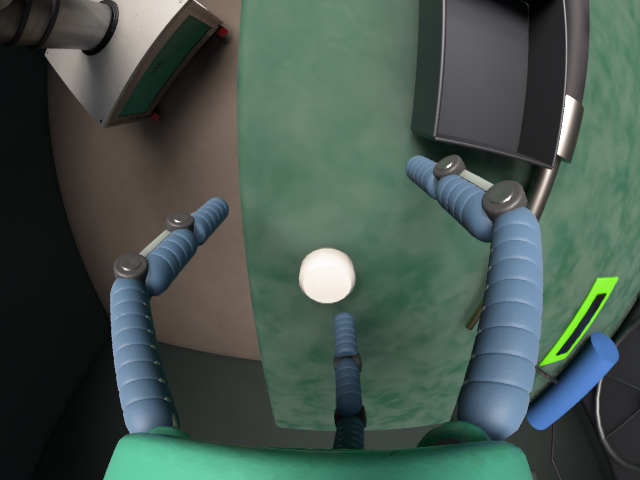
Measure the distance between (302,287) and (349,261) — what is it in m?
0.04

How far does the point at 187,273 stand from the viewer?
1.22 metres

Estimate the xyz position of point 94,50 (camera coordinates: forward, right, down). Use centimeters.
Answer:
(43.9, -70.5, -59.2)

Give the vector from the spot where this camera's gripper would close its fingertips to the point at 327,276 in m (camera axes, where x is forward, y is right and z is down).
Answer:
(0.043, 0.002, 0.030)

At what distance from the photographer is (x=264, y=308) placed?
0.26 m

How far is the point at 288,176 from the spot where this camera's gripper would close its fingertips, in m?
0.06

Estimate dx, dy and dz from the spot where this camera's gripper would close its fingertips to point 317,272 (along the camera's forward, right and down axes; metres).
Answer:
(0.041, -0.006, 0.026)

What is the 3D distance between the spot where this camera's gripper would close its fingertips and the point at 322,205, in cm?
4.4

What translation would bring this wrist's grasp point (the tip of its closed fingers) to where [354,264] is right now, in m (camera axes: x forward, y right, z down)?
(0.060, 0.026, 0.022)

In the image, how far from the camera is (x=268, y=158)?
0.18 meters

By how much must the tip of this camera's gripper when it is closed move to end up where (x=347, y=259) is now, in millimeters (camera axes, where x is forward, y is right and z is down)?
(50, 19, 17)

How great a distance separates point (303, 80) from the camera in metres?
0.16

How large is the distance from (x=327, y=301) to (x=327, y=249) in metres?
0.05

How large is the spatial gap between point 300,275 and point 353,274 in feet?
0.14

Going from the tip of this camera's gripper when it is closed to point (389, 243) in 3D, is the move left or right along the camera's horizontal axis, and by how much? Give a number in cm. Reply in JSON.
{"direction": "right", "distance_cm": 5.5}

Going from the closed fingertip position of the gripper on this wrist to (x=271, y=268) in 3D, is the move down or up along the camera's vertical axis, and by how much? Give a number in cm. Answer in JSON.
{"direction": "down", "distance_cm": 2.6}

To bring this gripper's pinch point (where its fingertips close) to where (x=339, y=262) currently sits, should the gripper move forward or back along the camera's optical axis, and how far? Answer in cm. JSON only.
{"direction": "forward", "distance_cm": 4.0}

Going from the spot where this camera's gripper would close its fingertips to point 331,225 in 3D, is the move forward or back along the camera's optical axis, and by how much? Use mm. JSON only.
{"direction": "forward", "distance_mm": 43}

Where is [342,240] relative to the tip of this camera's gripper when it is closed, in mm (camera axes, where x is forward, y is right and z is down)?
(49, 15, 1)

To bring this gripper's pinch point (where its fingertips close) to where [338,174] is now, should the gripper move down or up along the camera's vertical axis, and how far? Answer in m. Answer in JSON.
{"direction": "up", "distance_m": 0.048}
